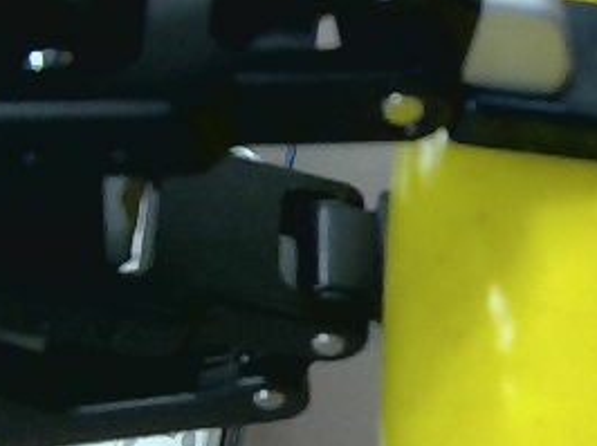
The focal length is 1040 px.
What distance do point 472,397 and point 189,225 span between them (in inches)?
2.56

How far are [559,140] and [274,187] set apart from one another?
2.58 inches

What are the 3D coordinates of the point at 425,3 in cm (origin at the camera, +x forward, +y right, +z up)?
(11.8, 1.4, 2.5)

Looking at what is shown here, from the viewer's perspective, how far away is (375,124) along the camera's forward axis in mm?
132

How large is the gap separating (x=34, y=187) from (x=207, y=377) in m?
0.06

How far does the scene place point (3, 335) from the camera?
0.530ft

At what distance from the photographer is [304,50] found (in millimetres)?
127

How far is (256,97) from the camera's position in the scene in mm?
128

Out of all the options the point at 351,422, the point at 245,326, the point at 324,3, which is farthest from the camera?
the point at 351,422

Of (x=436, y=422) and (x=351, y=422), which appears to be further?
(x=351, y=422)

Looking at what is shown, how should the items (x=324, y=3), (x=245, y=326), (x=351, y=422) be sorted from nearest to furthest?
(x=324, y=3), (x=245, y=326), (x=351, y=422)

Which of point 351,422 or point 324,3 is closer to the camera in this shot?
point 324,3

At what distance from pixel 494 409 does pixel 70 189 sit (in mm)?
66

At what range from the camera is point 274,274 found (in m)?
0.17

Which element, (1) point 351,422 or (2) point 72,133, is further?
(1) point 351,422

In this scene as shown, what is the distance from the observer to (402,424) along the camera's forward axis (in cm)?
13.0

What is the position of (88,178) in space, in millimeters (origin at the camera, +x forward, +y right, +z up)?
(135, -26, 6)

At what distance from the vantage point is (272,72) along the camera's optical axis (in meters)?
0.13

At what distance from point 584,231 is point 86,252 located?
0.234ft

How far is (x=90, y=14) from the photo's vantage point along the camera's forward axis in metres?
0.13

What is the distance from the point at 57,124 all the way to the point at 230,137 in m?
0.02

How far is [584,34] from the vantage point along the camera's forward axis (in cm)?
13.3

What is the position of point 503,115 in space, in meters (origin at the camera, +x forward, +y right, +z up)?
(0.128, 0.026, 0.014)
